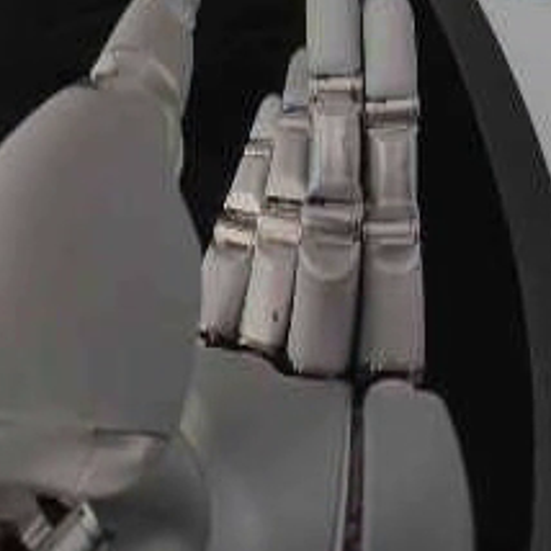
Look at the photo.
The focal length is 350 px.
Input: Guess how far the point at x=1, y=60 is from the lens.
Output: 0.748 m
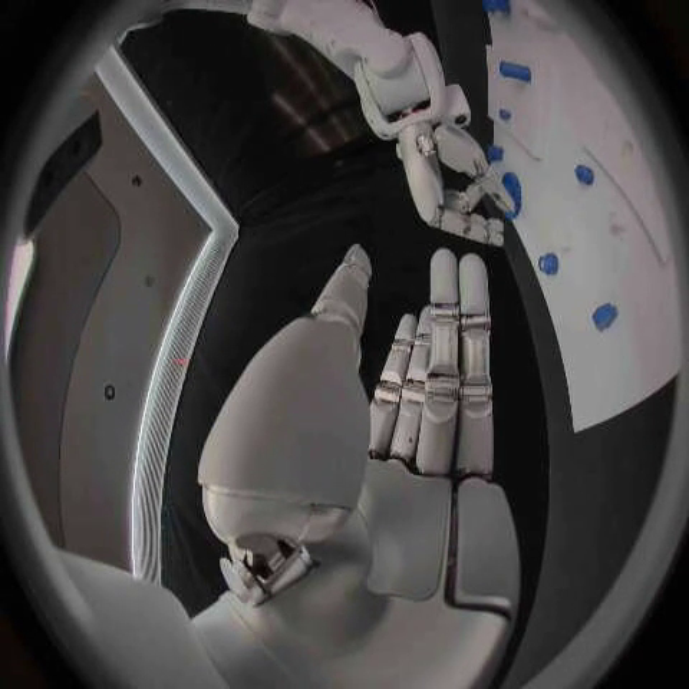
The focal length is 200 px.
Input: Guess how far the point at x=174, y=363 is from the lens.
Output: 1.101 m
